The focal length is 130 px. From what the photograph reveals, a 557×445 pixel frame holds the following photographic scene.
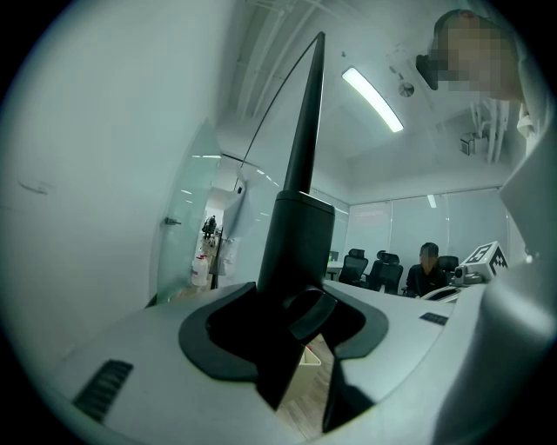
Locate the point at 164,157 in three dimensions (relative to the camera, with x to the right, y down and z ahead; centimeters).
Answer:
(-102.0, -55.2, 87.7)

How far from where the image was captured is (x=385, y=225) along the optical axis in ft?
7.367

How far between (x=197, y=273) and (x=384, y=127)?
165.05 inches

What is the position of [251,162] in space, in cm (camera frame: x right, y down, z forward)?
(-51.5, -100.6, 217.9)

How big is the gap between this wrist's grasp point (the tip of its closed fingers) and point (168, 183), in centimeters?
150.2

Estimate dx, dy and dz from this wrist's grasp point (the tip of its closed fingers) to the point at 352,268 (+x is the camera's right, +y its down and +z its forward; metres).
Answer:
(1.262, 0.794, 1.950)

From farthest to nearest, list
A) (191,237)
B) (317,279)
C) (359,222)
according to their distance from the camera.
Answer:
1. (359,222)
2. (191,237)
3. (317,279)

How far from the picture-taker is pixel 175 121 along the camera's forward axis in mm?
809

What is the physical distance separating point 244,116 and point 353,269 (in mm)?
3440

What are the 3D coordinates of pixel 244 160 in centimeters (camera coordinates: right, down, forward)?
(-63.0, -104.1, 213.3)

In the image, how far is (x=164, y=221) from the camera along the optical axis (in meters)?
1.107

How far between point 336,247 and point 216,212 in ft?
8.803

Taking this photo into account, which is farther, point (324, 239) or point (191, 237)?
point (191, 237)

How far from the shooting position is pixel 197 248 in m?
2.050

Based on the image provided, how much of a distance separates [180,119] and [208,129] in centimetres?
63.8

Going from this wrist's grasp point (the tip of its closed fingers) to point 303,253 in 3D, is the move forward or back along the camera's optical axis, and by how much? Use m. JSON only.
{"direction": "back", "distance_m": 0.025}

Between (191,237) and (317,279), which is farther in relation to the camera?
(191,237)

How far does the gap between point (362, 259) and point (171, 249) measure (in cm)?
280.0

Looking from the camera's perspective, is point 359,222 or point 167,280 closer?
point 167,280

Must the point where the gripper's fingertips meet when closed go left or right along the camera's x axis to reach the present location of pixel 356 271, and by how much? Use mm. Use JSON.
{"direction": "right", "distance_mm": 1283}

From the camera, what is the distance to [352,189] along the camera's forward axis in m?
3.088

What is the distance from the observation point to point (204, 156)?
156.4 centimetres

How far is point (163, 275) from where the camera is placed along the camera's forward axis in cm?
115.1

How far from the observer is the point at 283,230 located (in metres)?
0.085

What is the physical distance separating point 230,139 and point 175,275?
2313 mm

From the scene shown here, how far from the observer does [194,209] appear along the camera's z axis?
5.474ft

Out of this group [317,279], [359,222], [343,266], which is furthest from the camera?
[359,222]
